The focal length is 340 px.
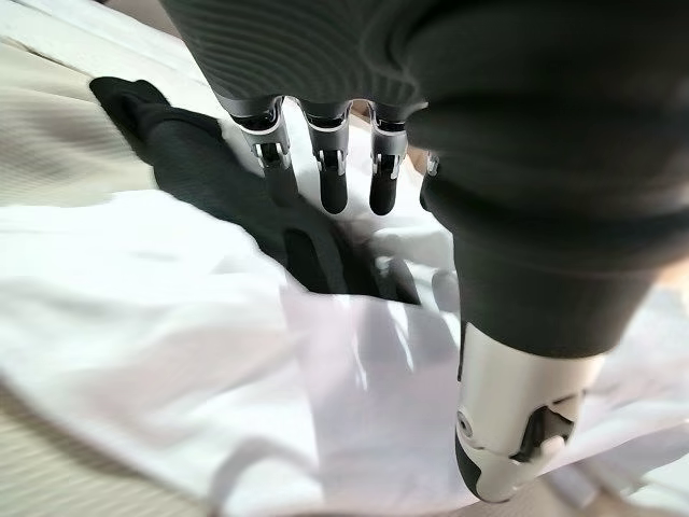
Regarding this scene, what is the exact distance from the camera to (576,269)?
4.5 cm

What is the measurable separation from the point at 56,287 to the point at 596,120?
118mm

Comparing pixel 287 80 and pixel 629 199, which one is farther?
pixel 287 80

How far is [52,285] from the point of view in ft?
0.289

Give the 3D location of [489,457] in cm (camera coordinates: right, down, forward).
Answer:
(2.8, 3.7, 7.0)

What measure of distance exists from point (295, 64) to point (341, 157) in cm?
8.6

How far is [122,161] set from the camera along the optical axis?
0.192 metres

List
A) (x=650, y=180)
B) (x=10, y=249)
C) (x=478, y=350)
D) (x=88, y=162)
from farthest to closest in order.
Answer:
(x=88, y=162)
(x=10, y=249)
(x=478, y=350)
(x=650, y=180)

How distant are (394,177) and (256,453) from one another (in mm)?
129

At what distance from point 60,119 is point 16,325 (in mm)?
175

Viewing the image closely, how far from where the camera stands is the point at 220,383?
3.51 inches

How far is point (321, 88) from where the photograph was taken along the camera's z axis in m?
0.075

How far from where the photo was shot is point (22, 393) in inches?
2.77

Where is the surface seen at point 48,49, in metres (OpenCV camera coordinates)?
(-0.299, -0.226, 0.320)

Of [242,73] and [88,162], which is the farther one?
[88,162]

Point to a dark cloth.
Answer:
[204, 177]

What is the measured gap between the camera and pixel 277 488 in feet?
0.265

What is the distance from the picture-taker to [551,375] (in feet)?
0.181
